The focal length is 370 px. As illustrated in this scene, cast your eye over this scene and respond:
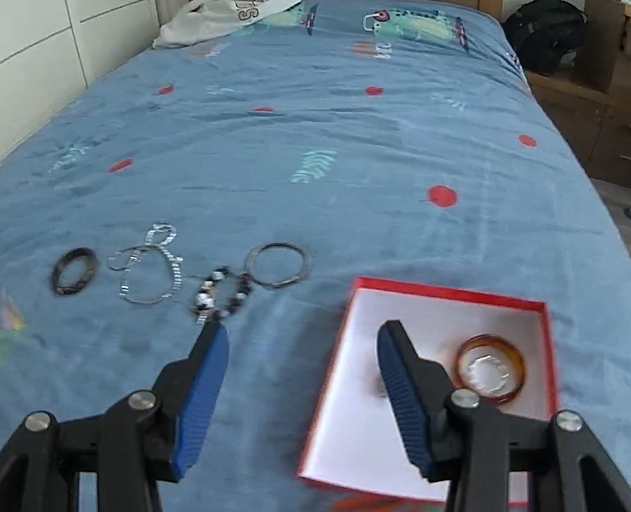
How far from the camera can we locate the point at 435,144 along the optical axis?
0.610m

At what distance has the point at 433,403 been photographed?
80mm

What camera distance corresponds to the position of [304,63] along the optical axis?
91.9 centimetres

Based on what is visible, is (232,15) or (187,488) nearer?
(187,488)

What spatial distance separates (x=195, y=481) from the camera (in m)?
0.262

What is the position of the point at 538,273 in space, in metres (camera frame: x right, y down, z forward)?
(0.273, 0.025, 0.393)

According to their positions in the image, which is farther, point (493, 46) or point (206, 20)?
point (206, 20)

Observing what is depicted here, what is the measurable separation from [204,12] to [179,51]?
290 mm

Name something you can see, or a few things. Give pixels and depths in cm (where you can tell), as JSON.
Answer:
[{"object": "amber bangle", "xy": [490, 360]}, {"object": "red box", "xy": [434, 294], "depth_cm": 35.9}]

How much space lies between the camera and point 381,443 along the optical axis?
285 millimetres

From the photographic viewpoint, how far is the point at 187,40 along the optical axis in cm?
119.6

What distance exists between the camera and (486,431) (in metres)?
0.068

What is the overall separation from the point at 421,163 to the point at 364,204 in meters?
0.148

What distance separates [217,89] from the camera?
82.3 cm

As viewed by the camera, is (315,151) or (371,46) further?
(371,46)

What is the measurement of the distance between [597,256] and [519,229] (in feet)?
0.436

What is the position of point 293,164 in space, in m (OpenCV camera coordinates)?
(-0.035, -0.146, 0.574)

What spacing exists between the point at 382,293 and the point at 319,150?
0.317m
